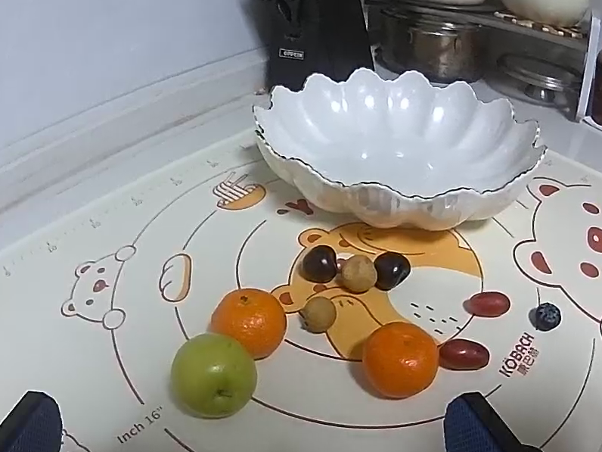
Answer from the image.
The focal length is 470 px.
Imagine someone sliding the blueberry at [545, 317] over to the green apple. Right or left, in the image? Format: JSON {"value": "left"}
In the robot's view, is the green apple wider than 8 cm? Format: JSON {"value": false}
